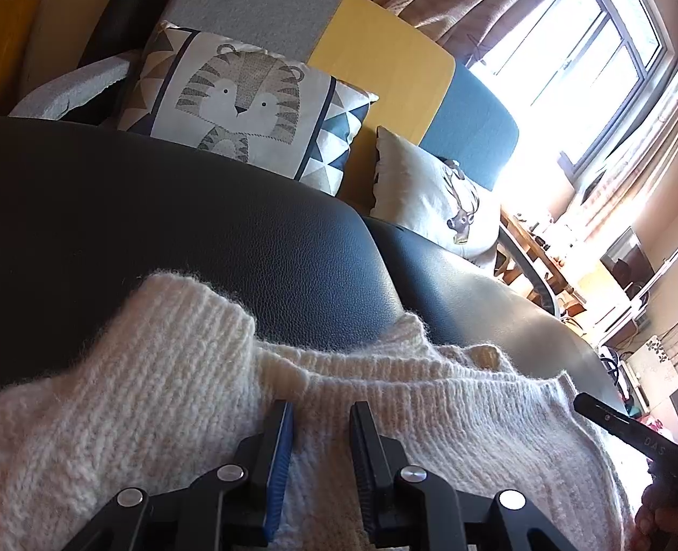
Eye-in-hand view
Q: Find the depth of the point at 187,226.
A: 19.4 cm
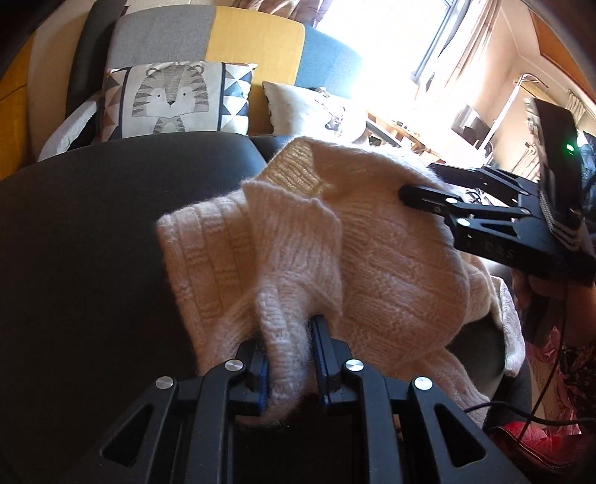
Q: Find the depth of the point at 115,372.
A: 10.2 cm
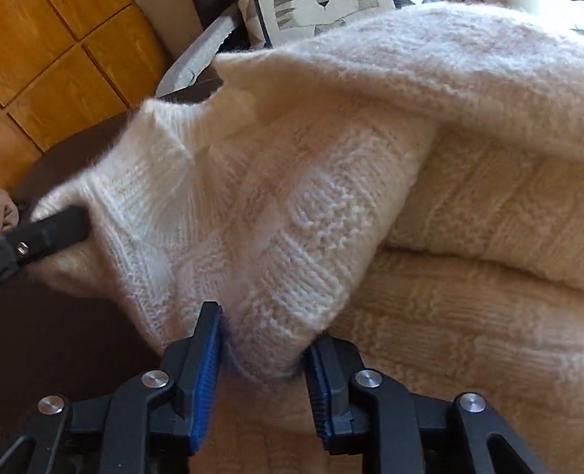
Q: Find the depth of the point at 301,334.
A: 9.3 cm
